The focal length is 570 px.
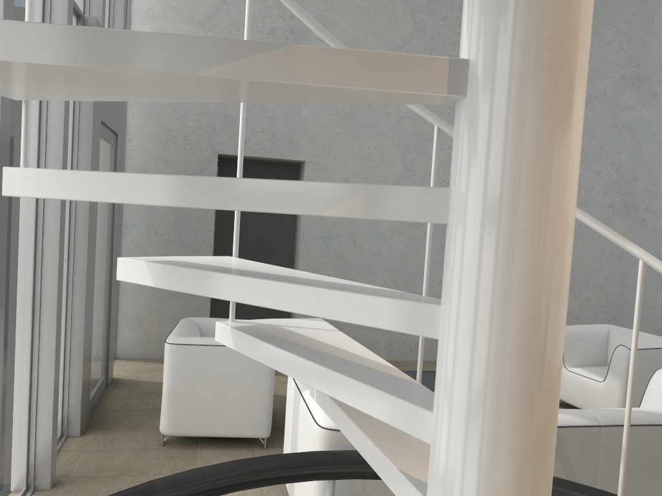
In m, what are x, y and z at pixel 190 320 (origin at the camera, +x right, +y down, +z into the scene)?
(-1.04, 0.54, 4.24)

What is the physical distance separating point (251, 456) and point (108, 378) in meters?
1.84

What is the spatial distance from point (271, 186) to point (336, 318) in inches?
11.2

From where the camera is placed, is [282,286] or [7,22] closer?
[7,22]

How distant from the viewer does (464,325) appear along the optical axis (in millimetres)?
890

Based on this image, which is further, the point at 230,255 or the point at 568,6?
the point at 230,255

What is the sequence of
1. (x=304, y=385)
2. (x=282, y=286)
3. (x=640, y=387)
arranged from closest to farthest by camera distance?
(x=282, y=286) < (x=304, y=385) < (x=640, y=387)

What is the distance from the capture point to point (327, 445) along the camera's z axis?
232 cm

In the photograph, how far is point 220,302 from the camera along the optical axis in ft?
20.4

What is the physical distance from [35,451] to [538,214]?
306 centimetres

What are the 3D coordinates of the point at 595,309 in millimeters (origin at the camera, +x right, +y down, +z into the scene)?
(3148, 726, 6816)

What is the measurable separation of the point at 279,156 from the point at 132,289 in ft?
6.53

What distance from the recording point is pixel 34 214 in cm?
291

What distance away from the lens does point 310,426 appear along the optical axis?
2.47 meters

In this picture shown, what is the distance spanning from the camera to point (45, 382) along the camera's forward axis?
9.84ft

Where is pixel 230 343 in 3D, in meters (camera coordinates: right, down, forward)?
(-0.29, 0.28, 1.66)

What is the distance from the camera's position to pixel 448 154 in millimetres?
6292

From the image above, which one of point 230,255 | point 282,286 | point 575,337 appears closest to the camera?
point 282,286

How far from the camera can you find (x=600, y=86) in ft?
21.8

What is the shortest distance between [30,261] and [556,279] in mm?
2729

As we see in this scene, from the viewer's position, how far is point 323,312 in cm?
112

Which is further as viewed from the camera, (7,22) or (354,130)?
(354,130)

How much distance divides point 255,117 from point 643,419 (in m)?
4.41
